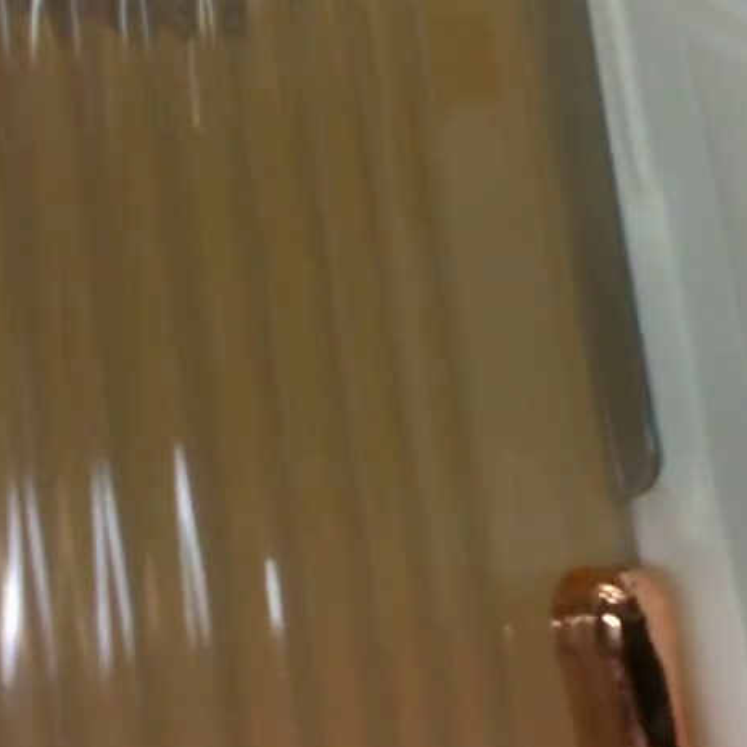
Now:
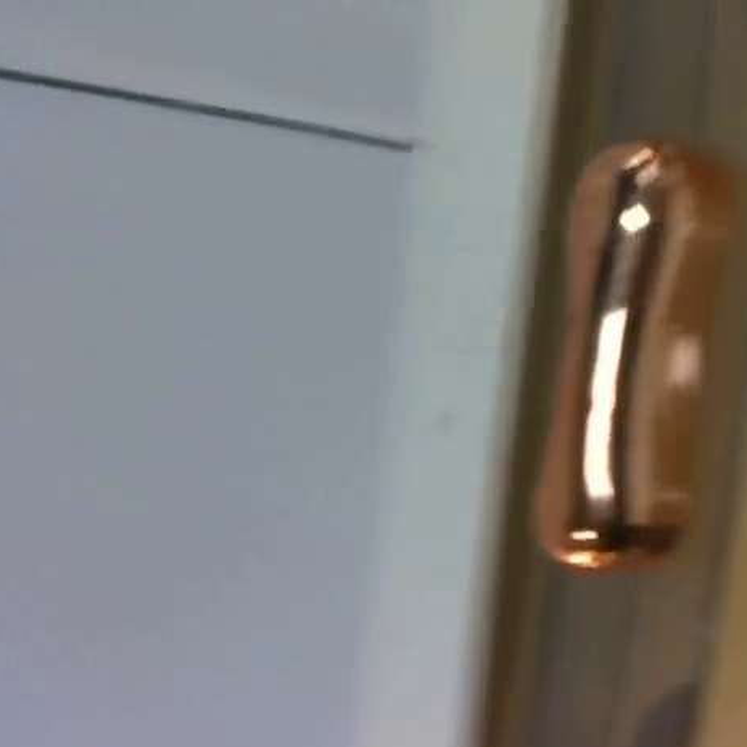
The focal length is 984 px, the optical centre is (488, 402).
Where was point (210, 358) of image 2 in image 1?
out of view
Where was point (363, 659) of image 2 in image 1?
out of view
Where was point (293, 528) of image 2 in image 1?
out of view
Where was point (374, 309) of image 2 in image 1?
out of view
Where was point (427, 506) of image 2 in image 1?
out of view
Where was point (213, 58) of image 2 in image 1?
out of view
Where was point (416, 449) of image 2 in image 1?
out of view
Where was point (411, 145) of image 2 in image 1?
out of view
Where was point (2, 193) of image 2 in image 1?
out of view
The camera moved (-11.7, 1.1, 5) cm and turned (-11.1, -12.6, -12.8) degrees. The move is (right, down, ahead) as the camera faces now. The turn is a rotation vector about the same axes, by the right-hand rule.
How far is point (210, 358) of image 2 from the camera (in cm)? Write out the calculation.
Match in image 1: out of view, so can't triangulate
Depth by eye ≈ 36.8 cm
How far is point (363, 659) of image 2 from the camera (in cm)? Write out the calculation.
Match in image 1: out of view, so can't triangulate
Depth by eye ≈ 46.1 cm
